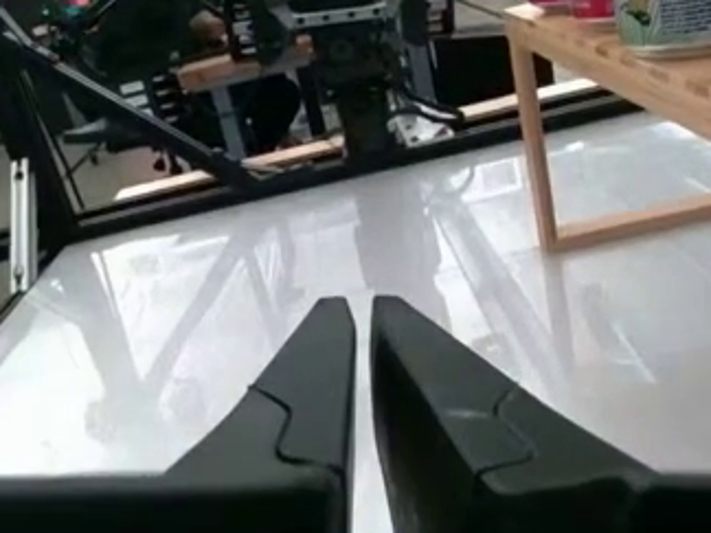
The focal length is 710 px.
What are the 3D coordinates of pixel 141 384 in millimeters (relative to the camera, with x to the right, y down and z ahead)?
(-145, 79, 473)

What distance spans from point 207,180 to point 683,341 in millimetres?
559

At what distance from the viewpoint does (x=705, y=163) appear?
59.6 centimetres

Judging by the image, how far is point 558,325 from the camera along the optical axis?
0.434 m

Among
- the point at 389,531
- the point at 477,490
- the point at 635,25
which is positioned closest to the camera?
the point at 477,490

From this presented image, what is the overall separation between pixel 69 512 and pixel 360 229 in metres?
0.598

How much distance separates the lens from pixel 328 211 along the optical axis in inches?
27.10

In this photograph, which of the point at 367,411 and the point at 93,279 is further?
the point at 93,279

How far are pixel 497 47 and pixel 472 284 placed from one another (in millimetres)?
2300

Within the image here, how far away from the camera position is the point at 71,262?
2.371 ft

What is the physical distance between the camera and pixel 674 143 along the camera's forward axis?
2.117 feet

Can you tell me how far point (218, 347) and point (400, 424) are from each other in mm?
424

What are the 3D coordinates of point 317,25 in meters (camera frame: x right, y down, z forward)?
(-0.031, -0.194, 0.559)

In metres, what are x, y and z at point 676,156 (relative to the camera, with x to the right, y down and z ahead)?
(0.270, -0.094, 0.619)

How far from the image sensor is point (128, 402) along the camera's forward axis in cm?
45.6

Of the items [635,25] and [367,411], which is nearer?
[635,25]

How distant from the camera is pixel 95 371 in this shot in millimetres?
501

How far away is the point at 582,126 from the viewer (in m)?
0.746

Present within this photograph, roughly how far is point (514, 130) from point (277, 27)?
0.309 metres

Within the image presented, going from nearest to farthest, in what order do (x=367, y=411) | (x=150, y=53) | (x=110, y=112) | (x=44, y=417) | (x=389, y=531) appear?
(x=389, y=531) < (x=367, y=411) < (x=44, y=417) < (x=110, y=112) < (x=150, y=53)

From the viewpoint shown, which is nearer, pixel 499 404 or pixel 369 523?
pixel 499 404

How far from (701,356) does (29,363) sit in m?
0.456

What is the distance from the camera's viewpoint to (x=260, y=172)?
77.6cm
